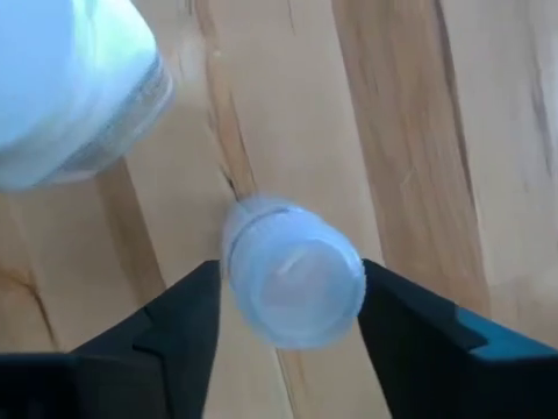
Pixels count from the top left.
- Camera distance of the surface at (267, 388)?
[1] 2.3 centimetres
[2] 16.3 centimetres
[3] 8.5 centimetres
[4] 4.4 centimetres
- [2] 16.3 centimetres
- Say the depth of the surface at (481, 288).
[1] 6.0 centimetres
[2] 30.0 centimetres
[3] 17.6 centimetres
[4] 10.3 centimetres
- [3] 17.6 centimetres
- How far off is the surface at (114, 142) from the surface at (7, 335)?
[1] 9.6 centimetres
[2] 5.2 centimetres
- [1] 9.6 centimetres
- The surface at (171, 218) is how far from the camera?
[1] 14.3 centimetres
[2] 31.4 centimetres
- [1] 14.3 centimetres
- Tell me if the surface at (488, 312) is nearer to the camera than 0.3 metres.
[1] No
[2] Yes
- [2] Yes
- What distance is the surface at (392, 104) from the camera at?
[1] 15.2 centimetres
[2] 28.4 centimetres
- [1] 15.2 centimetres
